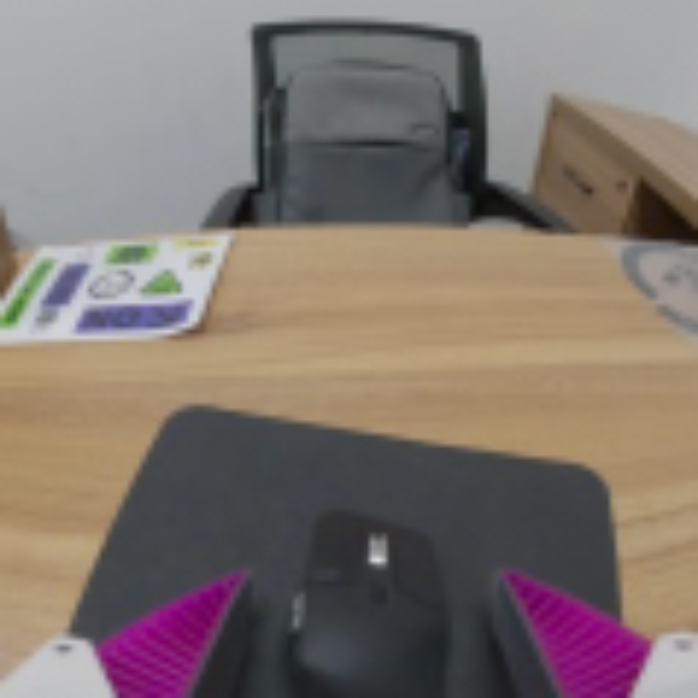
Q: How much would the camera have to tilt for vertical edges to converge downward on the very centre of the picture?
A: 48°
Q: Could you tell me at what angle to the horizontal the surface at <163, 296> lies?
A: 2°
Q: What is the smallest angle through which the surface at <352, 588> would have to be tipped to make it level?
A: 21°
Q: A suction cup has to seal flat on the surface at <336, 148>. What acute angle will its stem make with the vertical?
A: 43°
